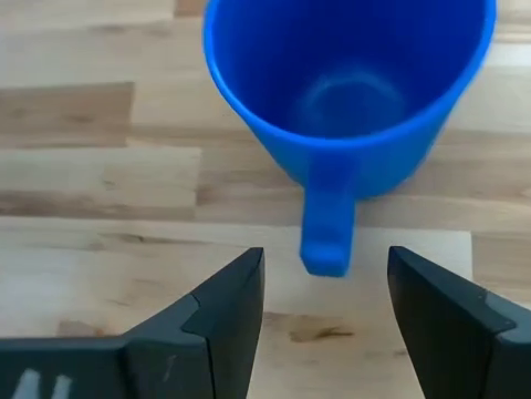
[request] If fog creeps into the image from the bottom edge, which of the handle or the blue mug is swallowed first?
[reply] the handle
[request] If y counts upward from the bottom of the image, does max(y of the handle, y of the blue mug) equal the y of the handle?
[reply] no
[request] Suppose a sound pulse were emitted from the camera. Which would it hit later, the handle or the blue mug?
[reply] the blue mug
